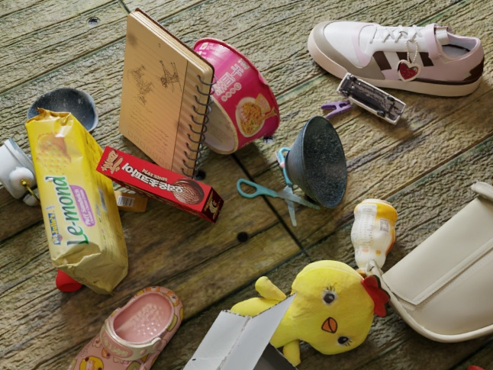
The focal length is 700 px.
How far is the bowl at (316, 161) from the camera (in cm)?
103.5
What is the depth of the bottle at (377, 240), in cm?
99.2
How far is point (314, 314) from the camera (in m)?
0.874
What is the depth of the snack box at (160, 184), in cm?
98.1
